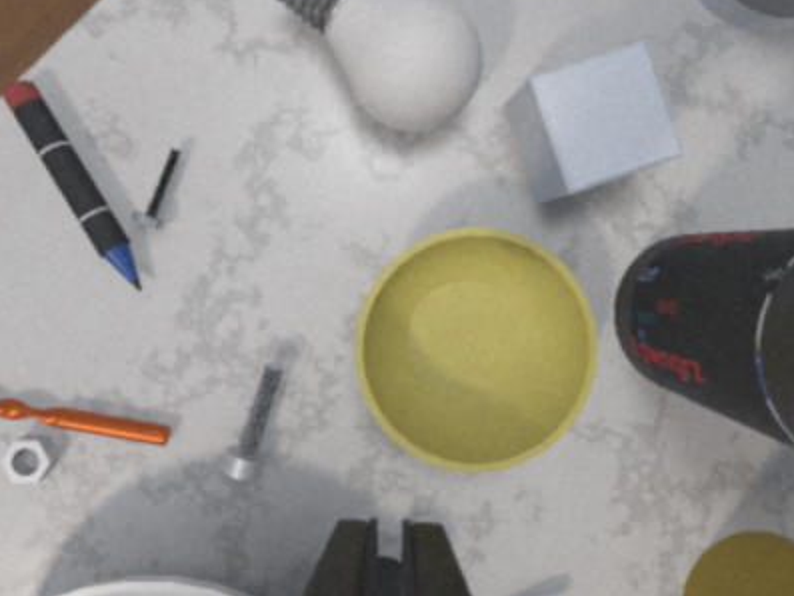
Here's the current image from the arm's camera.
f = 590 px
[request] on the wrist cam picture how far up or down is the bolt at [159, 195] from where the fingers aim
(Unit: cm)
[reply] up 8.2 centimeters
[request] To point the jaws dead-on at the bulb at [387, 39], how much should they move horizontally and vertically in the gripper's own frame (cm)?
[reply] left 0.2 centimeters, up 13.0 centimeters
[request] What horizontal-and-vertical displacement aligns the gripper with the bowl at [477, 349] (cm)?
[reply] right 3.3 centimeters, up 2.1 centimeters
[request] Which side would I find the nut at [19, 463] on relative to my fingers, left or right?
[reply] left
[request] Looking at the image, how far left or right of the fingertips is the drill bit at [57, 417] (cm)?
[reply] left 13.1 centimeters
